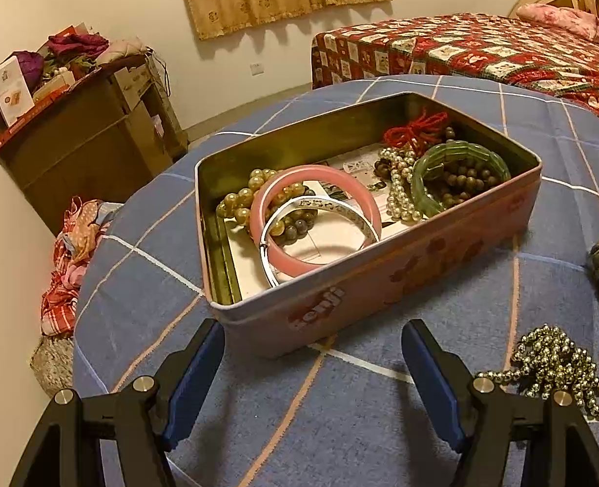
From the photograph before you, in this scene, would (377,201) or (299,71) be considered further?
(299,71)

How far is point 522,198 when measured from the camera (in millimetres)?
135

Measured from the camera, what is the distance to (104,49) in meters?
1.018

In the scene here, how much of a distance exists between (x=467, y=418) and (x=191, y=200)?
0.262 metres

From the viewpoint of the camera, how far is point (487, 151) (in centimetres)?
16.3

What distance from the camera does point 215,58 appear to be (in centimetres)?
180.6

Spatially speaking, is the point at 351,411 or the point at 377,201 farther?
the point at 377,201

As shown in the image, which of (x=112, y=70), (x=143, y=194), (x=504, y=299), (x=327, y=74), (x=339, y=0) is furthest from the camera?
(x=339, y=0)

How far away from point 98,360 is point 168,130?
1899mm

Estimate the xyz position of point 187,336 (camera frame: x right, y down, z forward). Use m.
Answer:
(-0.065, 0.054, 0.161)

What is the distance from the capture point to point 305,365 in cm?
13.9

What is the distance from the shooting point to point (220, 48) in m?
1.766

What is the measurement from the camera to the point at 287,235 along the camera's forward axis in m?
0.196

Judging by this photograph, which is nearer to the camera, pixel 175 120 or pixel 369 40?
pixel 369 40

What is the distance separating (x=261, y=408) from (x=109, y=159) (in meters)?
1.145

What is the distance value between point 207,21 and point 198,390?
87.03 inches

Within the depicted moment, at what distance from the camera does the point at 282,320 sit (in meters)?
0.127

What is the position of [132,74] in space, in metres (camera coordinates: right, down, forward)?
(-0.806, -0.804, 1.105)

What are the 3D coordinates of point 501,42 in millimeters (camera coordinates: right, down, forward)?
(532, -541, 529)

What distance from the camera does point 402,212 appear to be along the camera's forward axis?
190 mm

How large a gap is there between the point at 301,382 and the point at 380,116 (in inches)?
8.76

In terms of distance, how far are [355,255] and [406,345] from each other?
0.042m

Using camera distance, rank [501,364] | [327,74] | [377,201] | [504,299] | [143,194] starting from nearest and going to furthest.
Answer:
[501,364] → [504,299] → [377,201] → [143,194] → [327,74]
